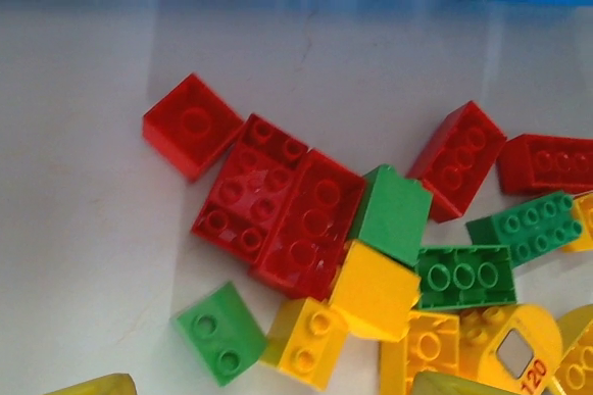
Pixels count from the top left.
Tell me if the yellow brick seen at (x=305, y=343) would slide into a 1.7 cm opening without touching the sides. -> No
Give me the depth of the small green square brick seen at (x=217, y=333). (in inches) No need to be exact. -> 6 in
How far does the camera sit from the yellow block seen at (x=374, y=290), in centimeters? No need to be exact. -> 17 cm
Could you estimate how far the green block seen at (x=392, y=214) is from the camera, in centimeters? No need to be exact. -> 18 cm
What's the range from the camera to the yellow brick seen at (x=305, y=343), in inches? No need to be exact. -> 6 in
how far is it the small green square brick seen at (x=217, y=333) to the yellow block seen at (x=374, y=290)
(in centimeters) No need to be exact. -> 7 cm
